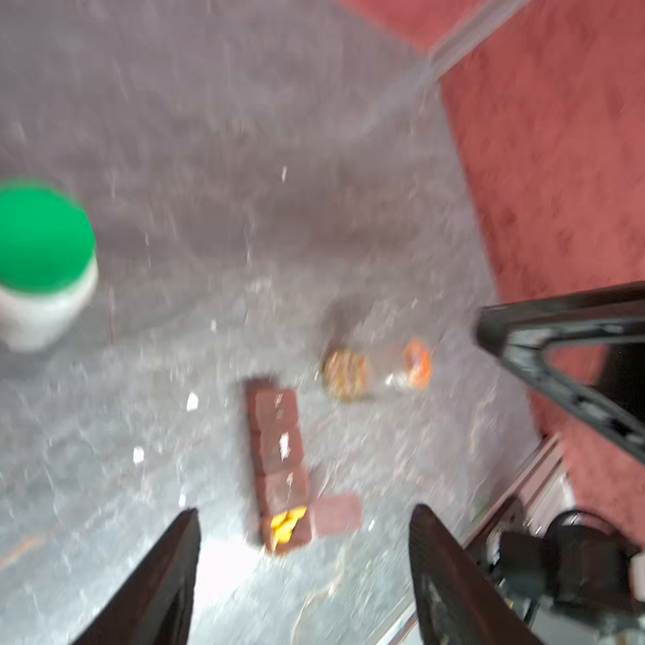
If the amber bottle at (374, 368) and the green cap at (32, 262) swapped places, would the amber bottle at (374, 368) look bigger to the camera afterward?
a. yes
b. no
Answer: a
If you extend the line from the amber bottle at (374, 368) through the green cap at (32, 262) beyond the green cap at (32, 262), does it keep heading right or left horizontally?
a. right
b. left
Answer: b
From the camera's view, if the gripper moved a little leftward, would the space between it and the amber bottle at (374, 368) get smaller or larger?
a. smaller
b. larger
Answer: b
